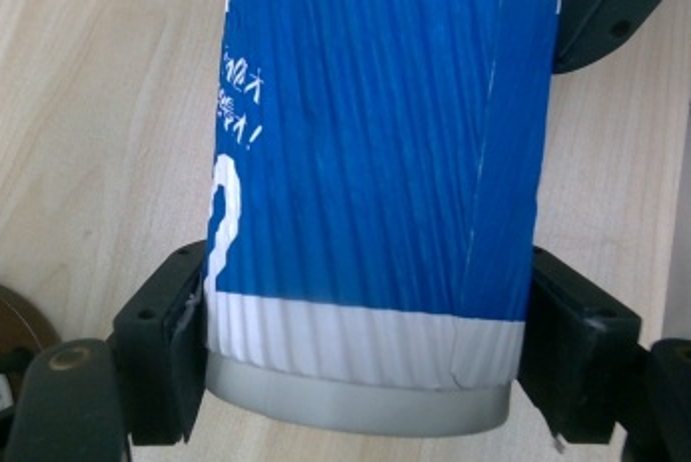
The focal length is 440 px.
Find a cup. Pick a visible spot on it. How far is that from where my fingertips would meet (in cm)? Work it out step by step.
Where the fingertips would meet: pixel (351, 269), depth ~ 11.4 cm
Cup: pixel (380, 201), depth ~ 5.4 cm
Ahead = object depth - fingertip depth = 5.4 - 11.4 = -6.0 cm
Right of the fingertips ~ -0.1 cm
Down from the fingertips ~ -1.2 cm
Total distance = sqrt(ahead**2 + right**2 + down**2) = sqrt((-6.0)**2 + (-0.1)**2 + (-1.2)**2) = 6.1 cm
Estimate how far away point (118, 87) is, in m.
0.181
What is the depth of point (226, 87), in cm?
6.5
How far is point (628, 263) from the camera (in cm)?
17.6
